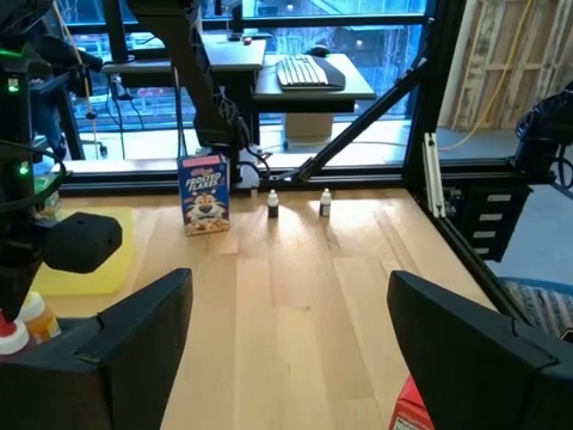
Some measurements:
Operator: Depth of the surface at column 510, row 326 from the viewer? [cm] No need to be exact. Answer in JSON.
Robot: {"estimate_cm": 8}
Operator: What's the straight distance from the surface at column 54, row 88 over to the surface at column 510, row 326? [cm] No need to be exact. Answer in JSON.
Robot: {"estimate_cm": 241}
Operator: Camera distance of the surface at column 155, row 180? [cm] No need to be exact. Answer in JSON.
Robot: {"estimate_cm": 77}
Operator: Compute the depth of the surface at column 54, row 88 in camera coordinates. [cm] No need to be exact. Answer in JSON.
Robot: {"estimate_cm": 198}
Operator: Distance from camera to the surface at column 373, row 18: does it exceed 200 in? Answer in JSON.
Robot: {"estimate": false}
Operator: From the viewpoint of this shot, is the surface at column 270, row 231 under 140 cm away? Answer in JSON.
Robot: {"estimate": true}
